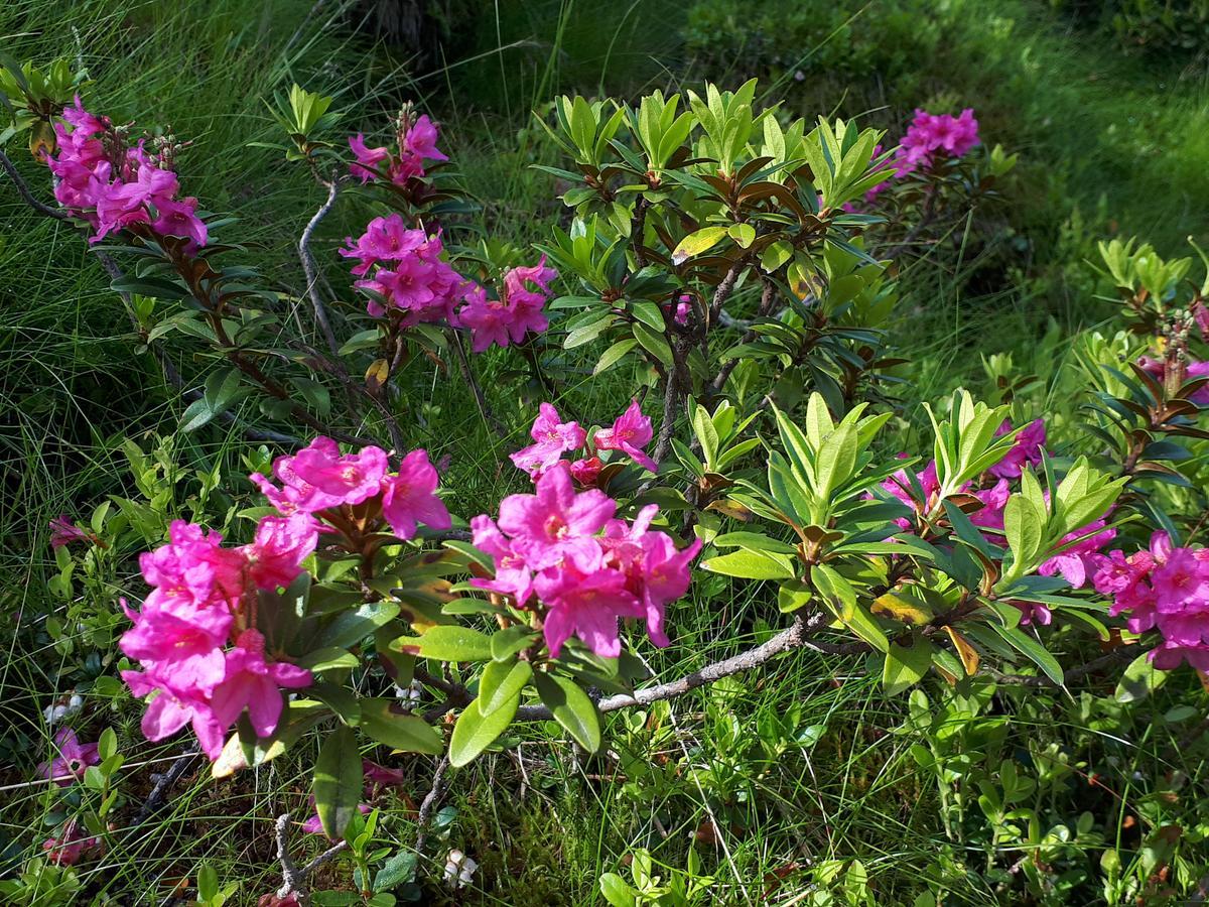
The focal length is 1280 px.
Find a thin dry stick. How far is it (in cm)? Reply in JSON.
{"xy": [706, 672], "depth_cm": 38.7}
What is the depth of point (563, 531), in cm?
29.9
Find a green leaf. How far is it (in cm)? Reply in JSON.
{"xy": [338, 781], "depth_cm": 31.3}
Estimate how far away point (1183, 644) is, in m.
0.409
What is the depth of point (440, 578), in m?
0.333
